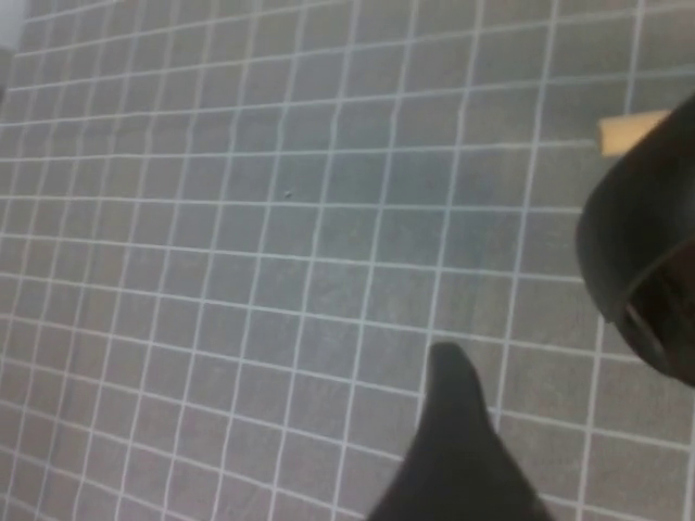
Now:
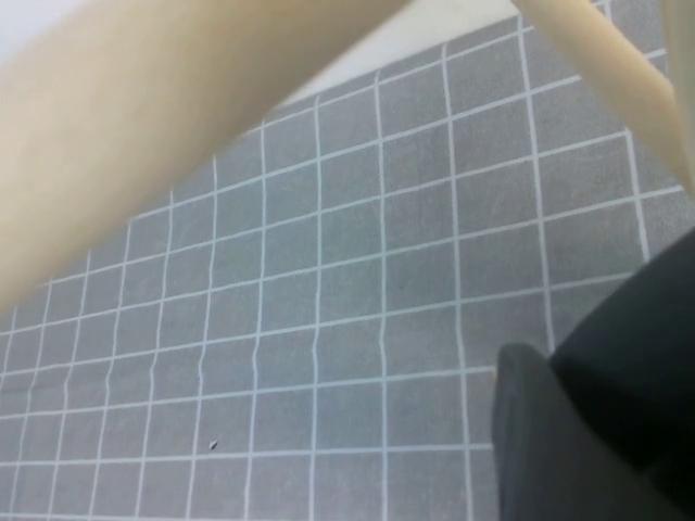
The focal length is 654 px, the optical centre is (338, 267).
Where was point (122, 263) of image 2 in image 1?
[206, 21]
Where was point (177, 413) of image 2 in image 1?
[255, 164]
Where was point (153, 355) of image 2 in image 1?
[235, 111]
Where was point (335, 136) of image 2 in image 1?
out of view
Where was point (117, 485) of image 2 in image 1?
[195, 222]
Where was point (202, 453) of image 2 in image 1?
[277, 200]
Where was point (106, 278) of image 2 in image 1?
[191, 35]
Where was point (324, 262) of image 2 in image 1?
[414, 35]
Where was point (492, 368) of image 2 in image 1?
[564, 143]
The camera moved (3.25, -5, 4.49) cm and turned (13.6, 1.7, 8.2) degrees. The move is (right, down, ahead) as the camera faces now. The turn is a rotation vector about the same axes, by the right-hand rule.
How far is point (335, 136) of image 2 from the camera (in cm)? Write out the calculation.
Same point in image 1: out of view, so can't triangulate
Estimated depth ~ 46.3 cm
